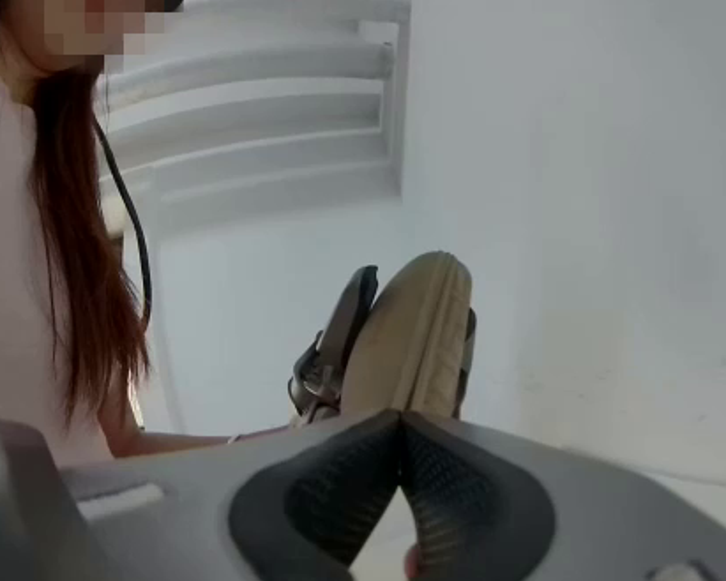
Q1. What distance is there between the spot at pixel column 476, row 205 and the spot at pixel column 306, row 150?
a: 1.284 meters
b: 0.800 meters
A1. b

Q2. What distance is there between the spot at pixel column 479, row 67 and the spot at pixel column 440, row 403?
a: 0.678 meters
b: 0.390 meters
c: 1.180 meters
A2. a

Q3. What distance is there between the spot at pixel column 393, row 154 and the spot at pixel column 246, row 216?
a: 0.639 meters
b: 0.446 meters
A3. a

Q4. How much larger is the depth of the spot at pixel column 177, row 415 than that of the spot at pixel column 479, row 67?
a: 0.227 meters
b: 0.402 meters
A4. b

Q5. Which one is less deep in the scene, the spot at pixel column 246, row 216 or the spot at pixel column 476, row 205?
a: the spot at pixel column 246, row 216
b: the spot at pixel column 476, row 205
A5. b

